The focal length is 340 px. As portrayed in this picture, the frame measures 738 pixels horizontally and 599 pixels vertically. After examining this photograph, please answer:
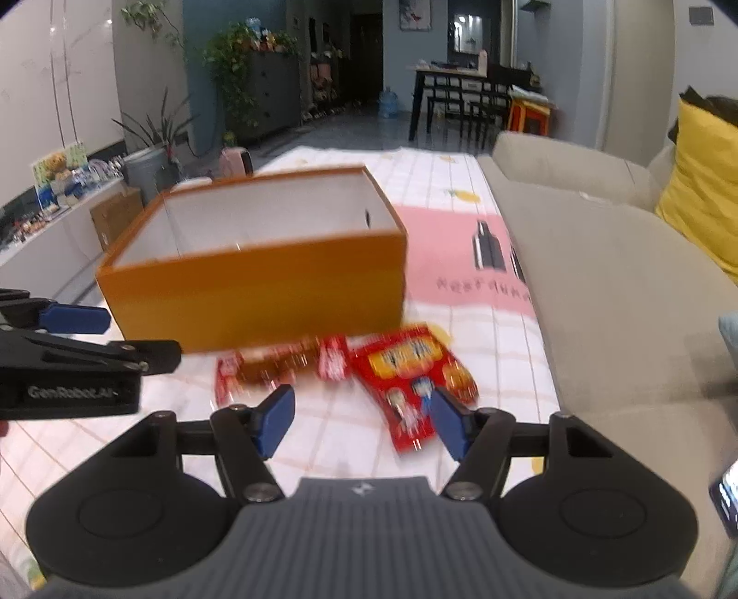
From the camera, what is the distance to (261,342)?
1.082 feet

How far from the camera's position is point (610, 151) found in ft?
5.981

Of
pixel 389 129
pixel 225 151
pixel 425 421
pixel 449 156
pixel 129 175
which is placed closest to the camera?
pixel 425 421

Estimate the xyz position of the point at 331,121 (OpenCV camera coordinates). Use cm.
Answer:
(-40.6, -241.4, 391.0)

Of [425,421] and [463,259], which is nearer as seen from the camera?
[425,421]

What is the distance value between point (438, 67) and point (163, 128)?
8.007ft

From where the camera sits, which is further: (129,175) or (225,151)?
(225,151)

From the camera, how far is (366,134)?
3.175 meters

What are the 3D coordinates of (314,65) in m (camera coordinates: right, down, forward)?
(-0.722, -3.622, 4.118)

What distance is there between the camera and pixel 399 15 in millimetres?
3391

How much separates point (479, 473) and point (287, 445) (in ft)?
0.727

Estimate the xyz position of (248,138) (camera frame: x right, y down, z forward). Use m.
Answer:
(-1.043, -1.568, 2.740)

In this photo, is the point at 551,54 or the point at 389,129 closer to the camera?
the point at 551,54

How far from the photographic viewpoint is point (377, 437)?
10.31 inches

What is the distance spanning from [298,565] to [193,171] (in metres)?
2.792

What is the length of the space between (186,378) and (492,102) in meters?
3.505

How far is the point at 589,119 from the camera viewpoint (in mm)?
1717

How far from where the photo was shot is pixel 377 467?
0.241m

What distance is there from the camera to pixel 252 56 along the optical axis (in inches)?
89.74

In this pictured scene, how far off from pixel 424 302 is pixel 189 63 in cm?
277.2

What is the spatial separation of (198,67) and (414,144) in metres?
2.017

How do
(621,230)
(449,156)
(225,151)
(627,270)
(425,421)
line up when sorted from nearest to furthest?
1. (425,421)
2. (627,270)
3. (621,230)
4. (449,156)
5. (225,151)

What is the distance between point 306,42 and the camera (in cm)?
371.4
